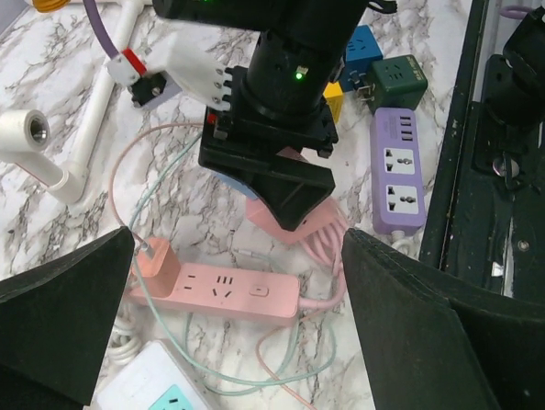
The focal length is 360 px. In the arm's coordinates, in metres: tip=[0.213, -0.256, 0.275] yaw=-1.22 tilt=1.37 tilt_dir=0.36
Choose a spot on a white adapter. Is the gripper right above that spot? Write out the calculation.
White adapter: at (158, 381)
Going straight down, the gripper lands at: (260, 319)
Error right in the image: about -0.095 m
Error up in the image: about -0.051 m
Image right, in the arm's axes = (cos(yaw), sin(yaw)) = (cos(-1.22), sin(-1.22)) = (0.344, -0.939)
Image up, in the arm's axes = (-sin(yaw), cos(yaw)) = (0.939, 0.344)
Move = error right * image right + error up * image up = -0.095 * (0.344, -0.939) + (-0.051) * (0.939, 0.344) = (-0.081, 0.072) m
Goal = tip + move = (0.213, -0.256) + (-0.081, 0.072) = (0.132, -0.184) m
Length of the move = sqrt((-0.081)^2 + 0.072^2) = 0.108 m
Lined up (within 0.02 m)? 0.108 >= 0.02, so no
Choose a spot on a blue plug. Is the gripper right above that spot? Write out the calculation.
Blue plug: at (362, 51)
Going straight down, the gripper lands at: (260, 319)
Error right in the image: about 0.136 m
Error up in the image: about 0.324 m
Image right, in the arm's axes = (cos(yaw), sin(yaw)) = (cos(-1.22), sin(-1.22)) = (0.344, -0.939)
Image up, in the arm's axes = (-sin(yaw), cos(yaw)) = (0.939, 0.344)
Move = error right * image right + error up * image up = 0.136 * (0.344, -0.939) + 0.324 * (0.939, 0.344) = (0.351, -0.016) m
Goal = tip + move = (0.213, -0.256) + (0.351, -0.016) = (0.564, -0.272) m
Length of the move = sqrt(0.351^2 + (-0.016)^2) = 0.351 m
Lined up (within 0.02 m)? 0.351 >= 0.02, so no
